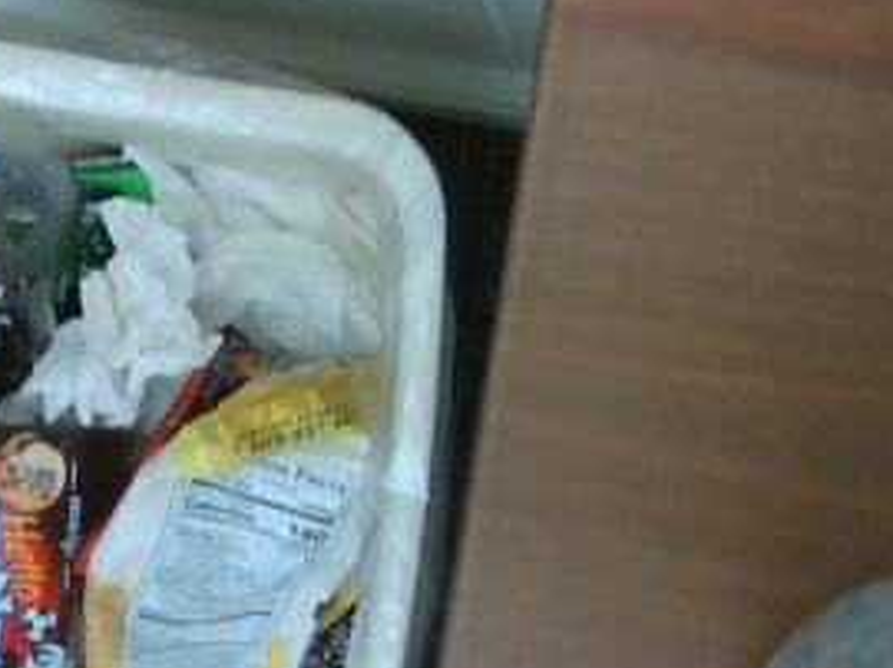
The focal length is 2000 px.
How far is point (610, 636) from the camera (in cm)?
26.1
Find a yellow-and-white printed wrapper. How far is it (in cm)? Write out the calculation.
Location: (229, 593)
Opposite edges: (90, 568), (358, 568)
Size in the image = 358 - 90 = 268 px
Real size ~ 8.7 cm
Distance from the camera = focal length * real size / size in the image = 2000 * 8.7 / 268 = 64.9 cm
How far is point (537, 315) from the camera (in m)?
0.26
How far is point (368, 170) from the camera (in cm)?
63.3
